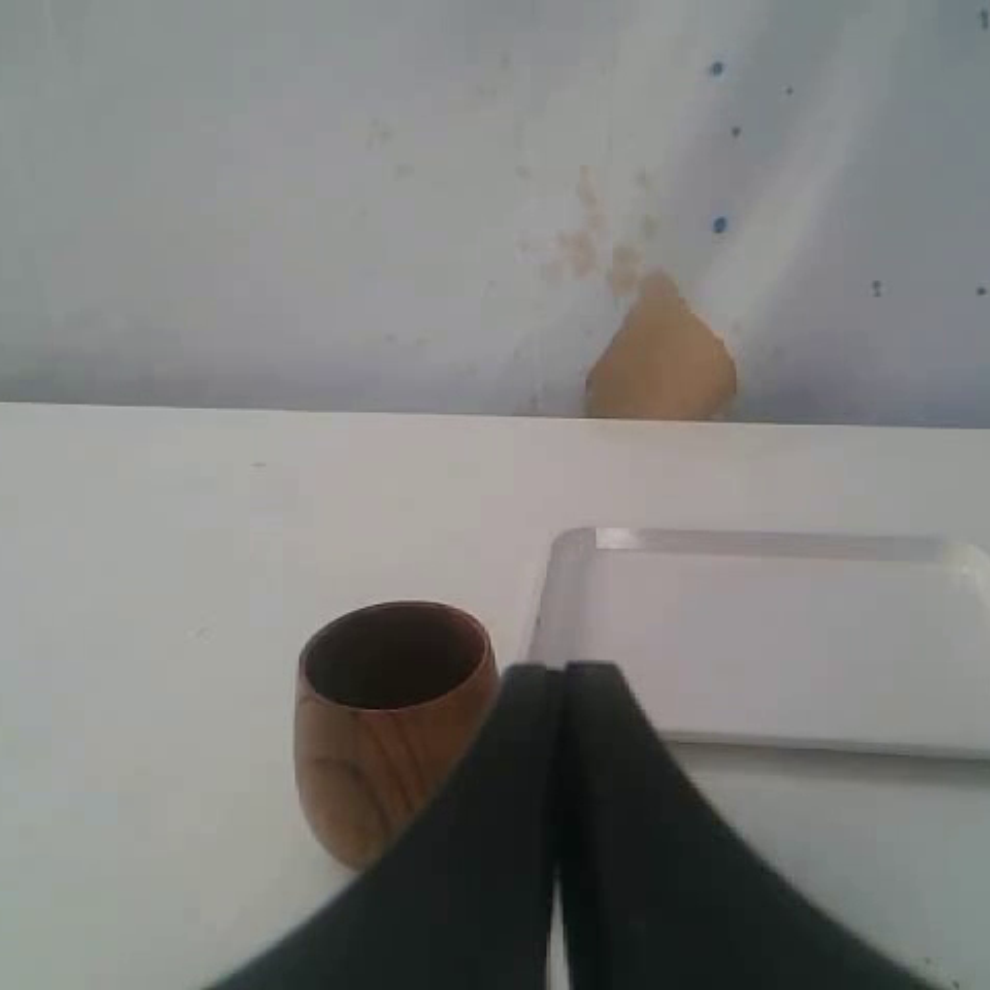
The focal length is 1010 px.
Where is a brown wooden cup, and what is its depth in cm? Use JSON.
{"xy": [394, 724], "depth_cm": 31.7}
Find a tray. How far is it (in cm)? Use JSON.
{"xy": [815, 640], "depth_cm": 48.4}
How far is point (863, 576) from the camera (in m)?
0.54
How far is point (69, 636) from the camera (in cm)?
49.3
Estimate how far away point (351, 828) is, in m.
0.33
